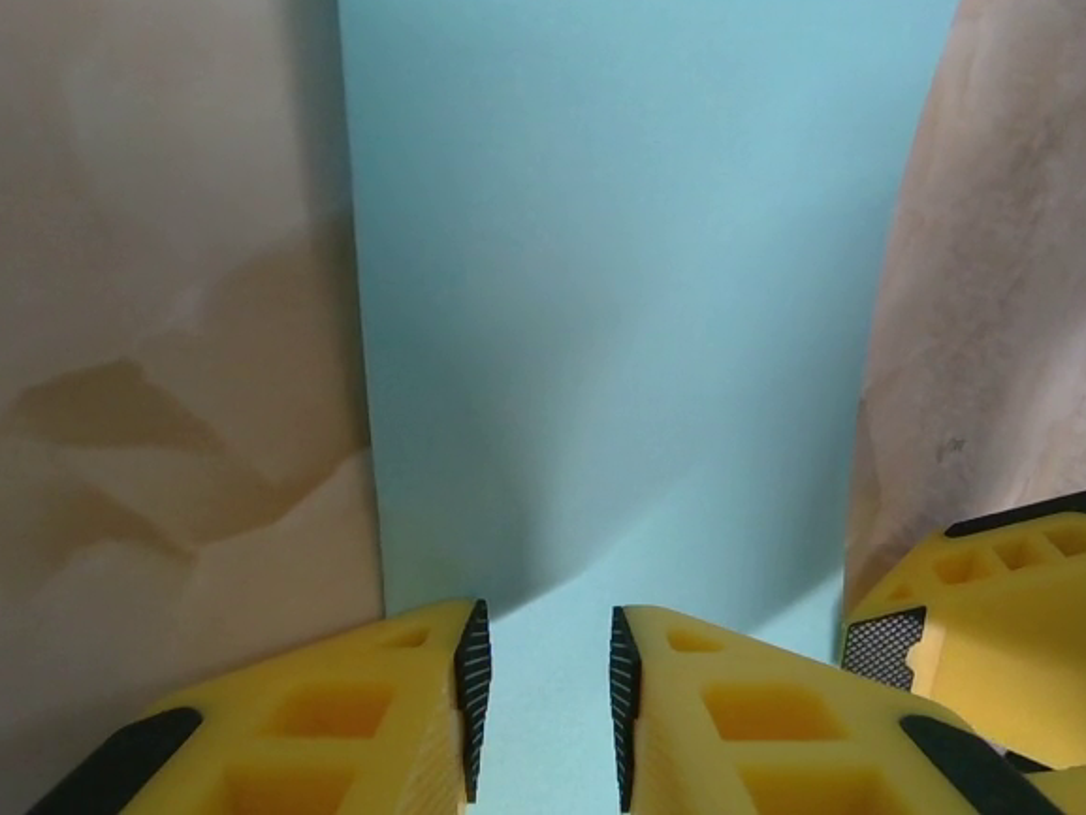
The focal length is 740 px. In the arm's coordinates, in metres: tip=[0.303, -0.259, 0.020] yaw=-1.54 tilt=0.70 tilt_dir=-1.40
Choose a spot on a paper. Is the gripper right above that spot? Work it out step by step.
Paper: pixel (631, 234)
Where the gripper would land: (518, 614)
Gap right in the image: about 0.017 m
Gap up in the image: about 0.050 m
Image right, in the arm's axes = (cos(yaw), sin(yaw)) = (cos(-1.54), sin(-1.54)) = (0.031, -1.000)
Image up, in the arm's axes = (-sin(yaw), cos(yaw)) = (1.000, 0.031)
Move = gap right * image right + gap up * image up = 0.017 * (0.031, -1.000) + 0.050 * (1.000, 0.031) = (0.051, -0.015) m
New position = tip + move = (0.303, -0.259) + (0.051, -0.015) = (0.354, -0.274) m
Distance to move = sqrt(0.051^2 + (-0.015)^2) = 0.053 m
Lined up (within 0.02 m)? 0.053 >= 0.02, so no
